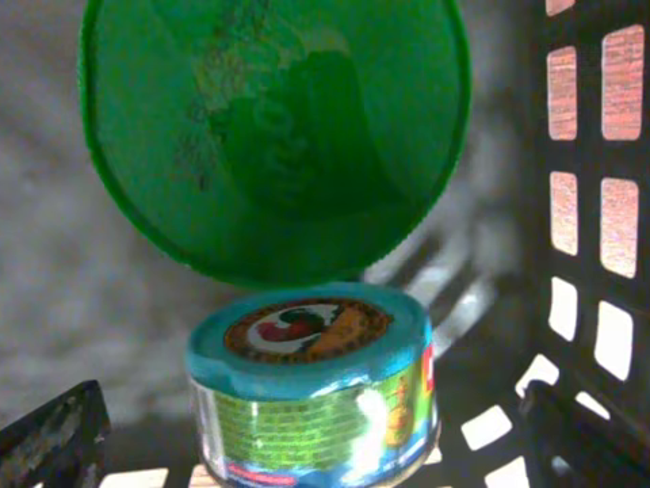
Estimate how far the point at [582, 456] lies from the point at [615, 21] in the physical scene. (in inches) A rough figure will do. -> ~4 inches
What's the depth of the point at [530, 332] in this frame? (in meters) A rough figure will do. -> ~0.17 meters
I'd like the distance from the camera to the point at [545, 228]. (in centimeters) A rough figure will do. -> ~15 centimeters
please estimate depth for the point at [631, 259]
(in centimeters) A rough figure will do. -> ~11 centimeters
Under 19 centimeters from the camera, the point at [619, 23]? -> yes
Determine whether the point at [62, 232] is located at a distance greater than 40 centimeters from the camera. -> no
